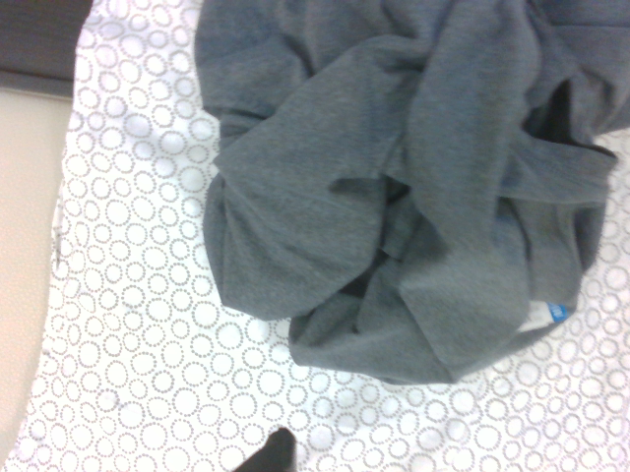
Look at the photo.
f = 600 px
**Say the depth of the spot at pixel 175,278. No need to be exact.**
About 38 centimeters from the camera.

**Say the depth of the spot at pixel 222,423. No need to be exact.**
About 39 centimeters from the camera.

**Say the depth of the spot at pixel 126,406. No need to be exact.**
About 38 centimeters from the camera.

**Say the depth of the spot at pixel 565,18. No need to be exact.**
About 33 centimeters from the camera.

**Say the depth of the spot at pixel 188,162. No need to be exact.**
About 37 centimeters from the camera.

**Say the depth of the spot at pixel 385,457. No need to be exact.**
About 39 centimeters from the camera.

